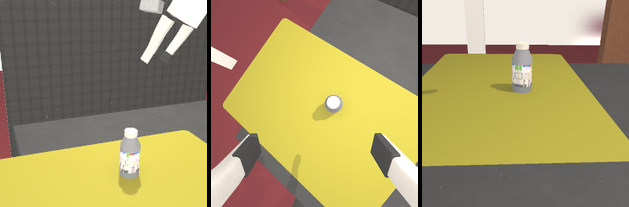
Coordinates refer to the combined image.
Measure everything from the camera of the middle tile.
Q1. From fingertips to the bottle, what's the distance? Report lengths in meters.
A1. 0.177 m

